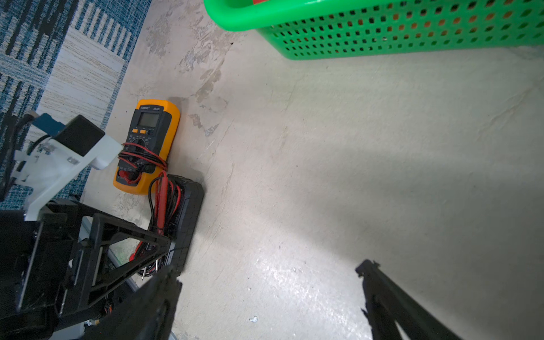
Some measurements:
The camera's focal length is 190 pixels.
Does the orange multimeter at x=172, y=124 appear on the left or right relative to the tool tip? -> Left.
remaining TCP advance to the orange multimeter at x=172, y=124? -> 9.4 inches.
